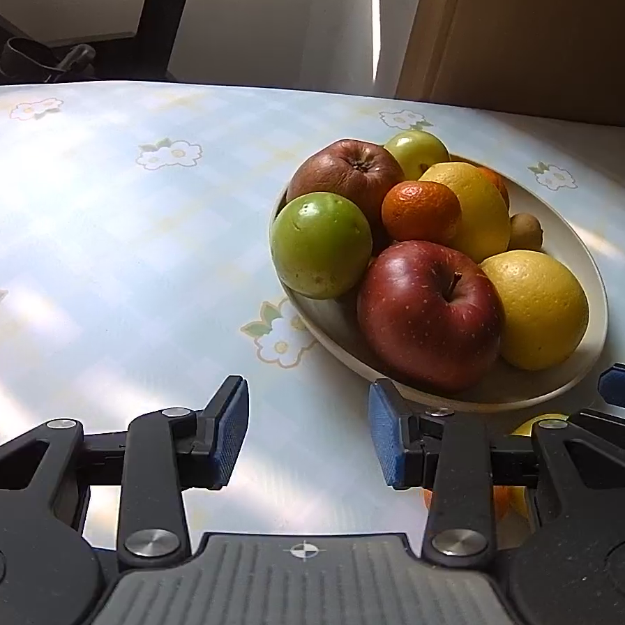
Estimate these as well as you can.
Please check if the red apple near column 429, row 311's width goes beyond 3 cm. yes
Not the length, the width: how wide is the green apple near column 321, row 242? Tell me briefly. The green apple near column 321, row 242: about 4.4 cm.
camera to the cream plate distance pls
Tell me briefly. Depth: 23.8 cm.
